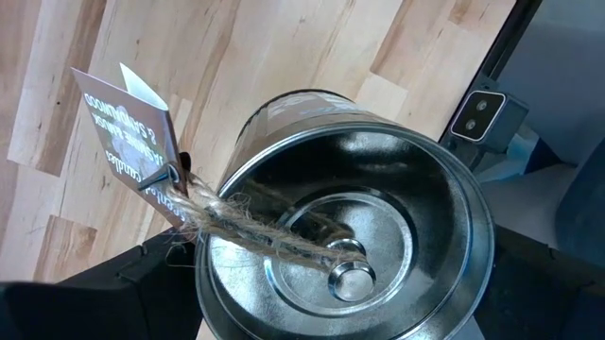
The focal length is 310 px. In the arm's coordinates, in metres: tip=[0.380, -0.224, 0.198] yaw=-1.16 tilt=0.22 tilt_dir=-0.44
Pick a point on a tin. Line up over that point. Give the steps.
Tin: pixel (357, 171)
Spot straight below the gripper: (332, 226)
Gap right in the picture ≈ -0.001 m
Gap up in the picture ≈ 0.025 m
Picture right, in the arm's axes = (cos(yaw), sin(yaw)) = (cos(-1.16), sin(-1.16)) = (0.399, -0.917)
Picture up, in the arm's axes = (-sin(yaw), cos(yaw)) = (0.917, 0.399)
Move = gap right · picture right + gap up · picture up = -0.001 · (0.399, -0.917) + 0.025 · (0.917, 0.399) = (0.023, 0.011) m
Goal = tip + move = (0.380, -0.224) + (0.023, 0.011) = (0.403, -0.213) m
Length of the move = √(0.023² + 0.011²) = 0.025 m
Lined up to begin with (within 0.02 m)? 0.025 ≥ 0.02, so no
